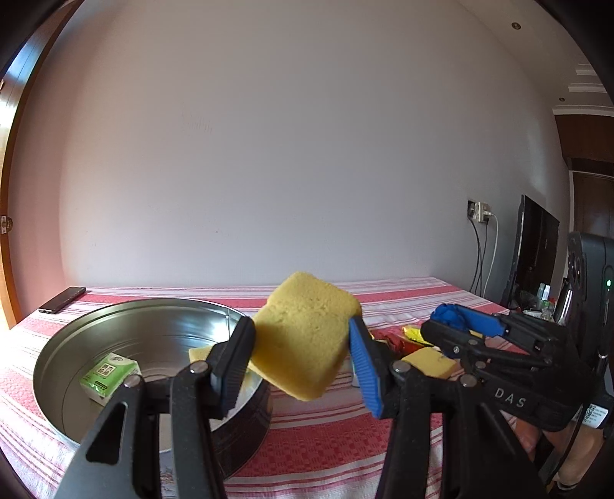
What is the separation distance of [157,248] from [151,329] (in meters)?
0.297

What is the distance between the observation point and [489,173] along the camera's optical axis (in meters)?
0.745

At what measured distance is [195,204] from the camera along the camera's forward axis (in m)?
0.510

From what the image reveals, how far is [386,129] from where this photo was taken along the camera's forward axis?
585 millimetres

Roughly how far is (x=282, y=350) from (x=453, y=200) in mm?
869

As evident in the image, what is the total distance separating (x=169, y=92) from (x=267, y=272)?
1.830 feet

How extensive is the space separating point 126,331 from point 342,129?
2.146 feet

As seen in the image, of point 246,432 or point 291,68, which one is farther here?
point 291,68

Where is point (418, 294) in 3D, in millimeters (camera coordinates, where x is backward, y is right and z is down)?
(-560, 313, 83)

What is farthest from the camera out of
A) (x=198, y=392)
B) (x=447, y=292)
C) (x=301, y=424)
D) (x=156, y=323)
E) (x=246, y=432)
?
(x=447, y=292)

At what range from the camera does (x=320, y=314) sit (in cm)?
12.1

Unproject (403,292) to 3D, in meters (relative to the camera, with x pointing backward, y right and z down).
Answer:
(-0.575, 0.272, 0.078)

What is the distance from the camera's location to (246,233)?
0.557 metres

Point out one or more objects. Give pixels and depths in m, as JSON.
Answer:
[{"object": "round tin", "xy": [154, 307], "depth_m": 0.286}, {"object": "yellow sponge", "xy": [307, 334], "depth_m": 0.114}]

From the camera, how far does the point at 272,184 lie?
0.546m

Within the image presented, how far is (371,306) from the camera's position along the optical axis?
1.562ft

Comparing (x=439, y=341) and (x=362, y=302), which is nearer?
(x=439, y=341)

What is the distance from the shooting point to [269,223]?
1.856 feet
